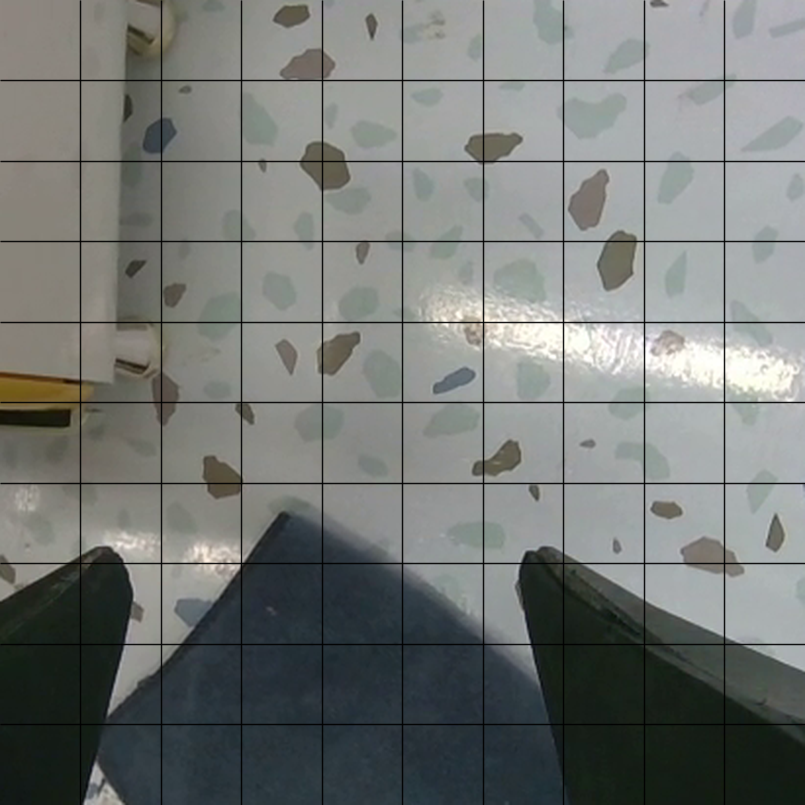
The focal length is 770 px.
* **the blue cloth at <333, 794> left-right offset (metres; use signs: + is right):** 0.003
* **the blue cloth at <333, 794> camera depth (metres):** 0.300
